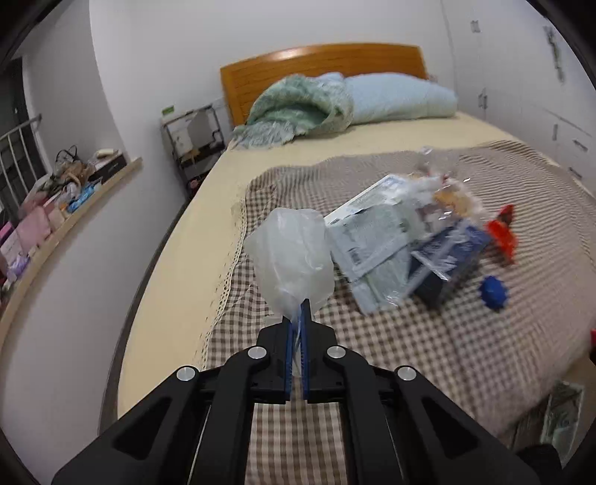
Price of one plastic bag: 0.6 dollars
- In the actual world, the point at 374,206 is how far from the translucent plastic bag near 292,257? No need to be exact.
- 204 millimetres
- What's the camera's distance to the point at 251,95? No need to be exact.
- 1446 millimetres
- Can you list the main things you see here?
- Bed, pillow, blankets, plastic bags, packages, cabinets, cluttered ledge
- How far is the point at 235,146 away from the point at 225,204? No need to be exact.
- 684 millimetres
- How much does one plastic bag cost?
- One plastic bag costs 0.6 dollars.
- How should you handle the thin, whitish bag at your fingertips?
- Grip gently and avoid tearing it
- How far from the point at 238,76 is the point at 251,95? No need to be exact.
- 205 millimetres
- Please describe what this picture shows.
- A gripper holds a whitish plastic bag over a bed with a checked cover, where several packages and small items are lying, in a white-walled bedroom.
